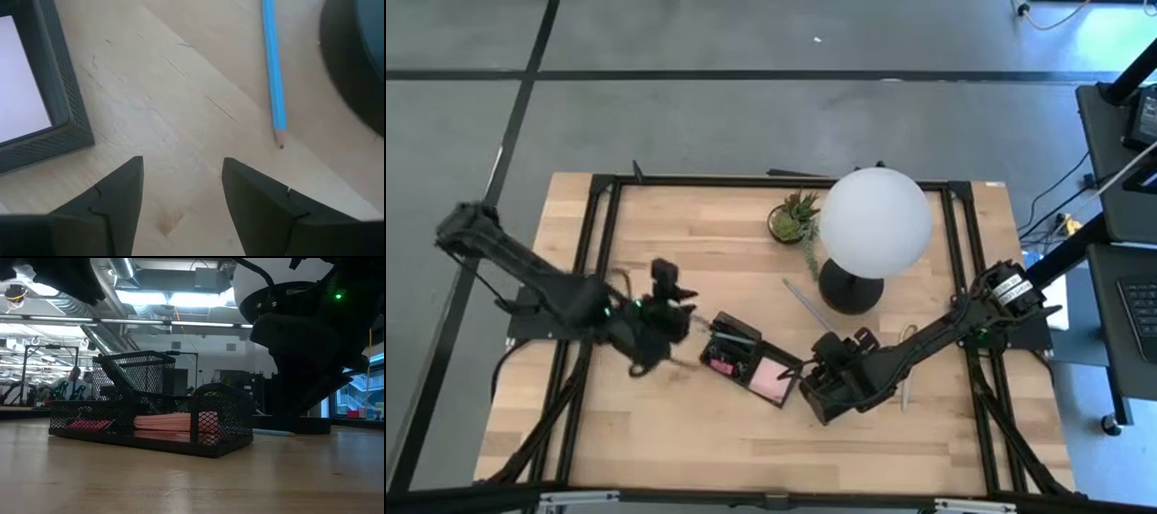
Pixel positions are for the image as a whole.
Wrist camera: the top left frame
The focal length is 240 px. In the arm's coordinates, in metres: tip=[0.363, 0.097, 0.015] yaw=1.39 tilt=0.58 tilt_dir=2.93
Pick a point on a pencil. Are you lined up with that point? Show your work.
Pencil: at (271, 66)
Spot straight below the gripper: (181, 176)
Gap right in the image ≈ 0.062 m
Gap up in the image ≈ 0.072 m
Image right, in the arm's axes = (cos(yaw), sin(yaw)) = (cos(1.39), sin(1.39)) = (0.180, 0.984)
Image up, in the arm's axes = (-sin(yaw), cos(yaw)) = (-0.984, 0.180)
Move = gap right · image right + gap up · image up = 0.062 · (0.180, 0.984) + 0.072 · (-0.984, 0.180) = (-0.060, 0.074) m
Target = tip + move = (0.363, 0.097) + (-0.060, 0.074) = (0.303, 0.171) m
Length of the move = √((-0.060)² + 0.074²) = 0.095 m
Lined up (within 0.02 m)? 0.095 ≥ 0.02, so no
